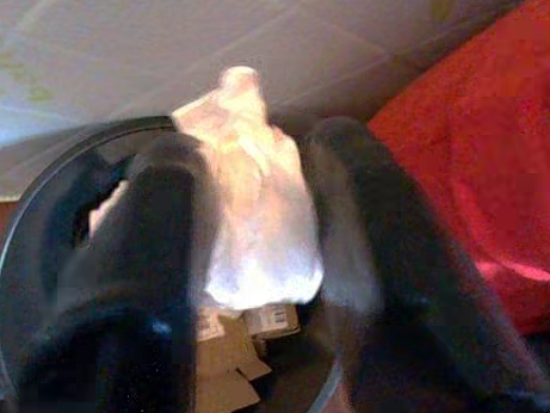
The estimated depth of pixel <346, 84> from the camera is 355 mm.
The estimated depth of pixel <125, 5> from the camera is 216 mm.
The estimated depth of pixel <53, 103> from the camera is 321 mm.
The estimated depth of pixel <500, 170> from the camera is 207 mm.
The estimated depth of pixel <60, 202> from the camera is 425 mm.
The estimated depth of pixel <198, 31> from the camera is 250 mm.
